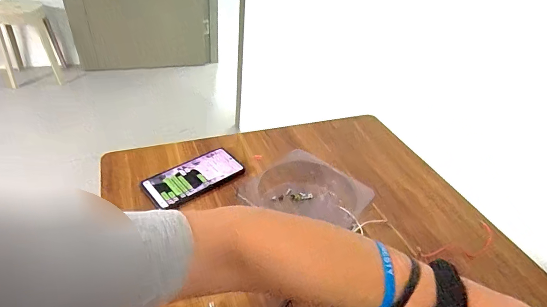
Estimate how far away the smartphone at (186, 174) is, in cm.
58.7
